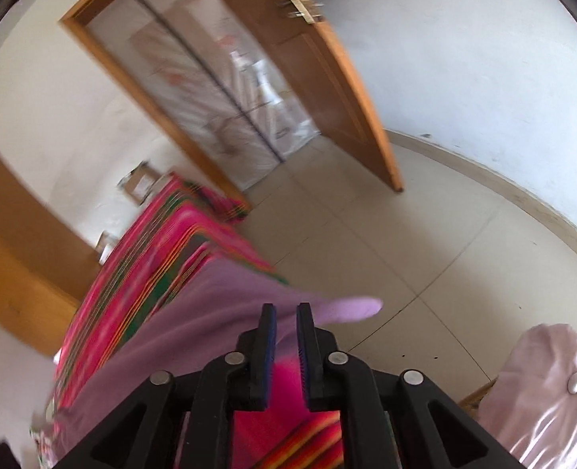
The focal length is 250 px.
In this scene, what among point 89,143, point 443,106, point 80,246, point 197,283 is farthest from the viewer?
point 80,246

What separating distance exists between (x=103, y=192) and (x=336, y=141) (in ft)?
5.080

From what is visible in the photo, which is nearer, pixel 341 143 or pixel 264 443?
pixel 264 443

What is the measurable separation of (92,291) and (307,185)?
1.268 metres

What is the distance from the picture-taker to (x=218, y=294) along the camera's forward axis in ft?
0.612

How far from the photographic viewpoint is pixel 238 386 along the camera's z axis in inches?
2.65

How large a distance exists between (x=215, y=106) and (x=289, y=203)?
0.870 meters

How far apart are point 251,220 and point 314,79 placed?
966mm

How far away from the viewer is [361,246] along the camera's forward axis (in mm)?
1003

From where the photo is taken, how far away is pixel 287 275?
3.746ft

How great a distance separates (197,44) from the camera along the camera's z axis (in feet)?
3.875

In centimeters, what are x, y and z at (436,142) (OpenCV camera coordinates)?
(71.4, -45.5, 96.5)

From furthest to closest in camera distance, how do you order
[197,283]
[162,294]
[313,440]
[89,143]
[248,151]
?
1. [248,151]
2. [89,143]
3. [162,294]
4. [197,283]
5. [313,440]

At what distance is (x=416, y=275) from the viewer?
2.594 feet

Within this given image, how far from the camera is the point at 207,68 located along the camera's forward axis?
4.279 ft

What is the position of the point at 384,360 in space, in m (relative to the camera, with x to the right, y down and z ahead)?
(0.311, 0.403, 0.672)

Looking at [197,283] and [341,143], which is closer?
[197,283]

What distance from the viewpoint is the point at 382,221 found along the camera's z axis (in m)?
1.018

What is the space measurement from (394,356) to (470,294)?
12.92 inches

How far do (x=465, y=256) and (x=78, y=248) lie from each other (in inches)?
81.63

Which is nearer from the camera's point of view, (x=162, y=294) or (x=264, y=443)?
(x=264, y=443)

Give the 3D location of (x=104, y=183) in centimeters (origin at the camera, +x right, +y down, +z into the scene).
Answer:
(-114.7, -33.6, 118.4)

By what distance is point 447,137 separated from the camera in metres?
0.870
